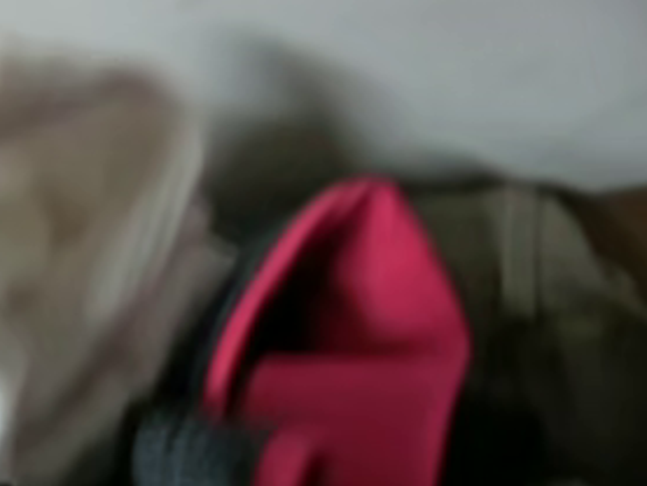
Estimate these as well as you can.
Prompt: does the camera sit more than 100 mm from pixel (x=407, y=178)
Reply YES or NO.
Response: YES

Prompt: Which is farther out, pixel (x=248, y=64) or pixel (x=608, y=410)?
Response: pixel (x=248, y=64)

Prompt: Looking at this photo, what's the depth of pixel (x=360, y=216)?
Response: 196 mm

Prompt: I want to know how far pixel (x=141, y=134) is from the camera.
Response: 149 mm

